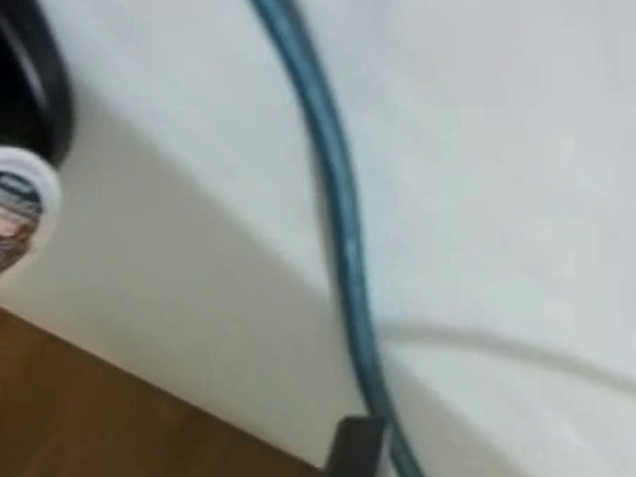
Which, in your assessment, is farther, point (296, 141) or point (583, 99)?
point (296, 141)

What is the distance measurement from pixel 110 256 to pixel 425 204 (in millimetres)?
144

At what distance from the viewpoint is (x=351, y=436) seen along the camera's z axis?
14.6cm

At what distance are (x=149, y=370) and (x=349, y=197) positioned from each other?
6.95 inches

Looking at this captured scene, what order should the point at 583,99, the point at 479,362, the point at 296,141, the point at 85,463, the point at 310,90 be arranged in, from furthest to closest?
the point at 85,463 > the point at 479,362 > the point at 296,141 > the point at 310,90 > the point at 583,99

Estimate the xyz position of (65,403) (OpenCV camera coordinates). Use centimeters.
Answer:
(-10.1, 6.8, 43.5)

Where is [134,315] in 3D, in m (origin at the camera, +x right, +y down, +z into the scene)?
(-0.070, 0.031, 0.413)

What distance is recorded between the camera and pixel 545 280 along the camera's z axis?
0.293 metres

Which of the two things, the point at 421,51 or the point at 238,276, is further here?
the point at 238,276

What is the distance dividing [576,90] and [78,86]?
155 mm

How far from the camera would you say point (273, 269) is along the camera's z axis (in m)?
0.350

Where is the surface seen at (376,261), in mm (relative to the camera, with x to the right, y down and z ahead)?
(18, 7, 321)

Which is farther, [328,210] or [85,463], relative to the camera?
[85,463]

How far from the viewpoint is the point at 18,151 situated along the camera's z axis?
0.282 m

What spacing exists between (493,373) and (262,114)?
0.377ft

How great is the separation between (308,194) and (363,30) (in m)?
0.068

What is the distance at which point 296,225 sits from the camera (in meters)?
0.327

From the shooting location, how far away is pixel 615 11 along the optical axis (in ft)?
0.724

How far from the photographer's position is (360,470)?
0.441ft

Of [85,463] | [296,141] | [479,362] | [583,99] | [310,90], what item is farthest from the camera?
[85,463]

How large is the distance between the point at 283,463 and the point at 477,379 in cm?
12.4

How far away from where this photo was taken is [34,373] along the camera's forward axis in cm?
44.0

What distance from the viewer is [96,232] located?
1.251 feet
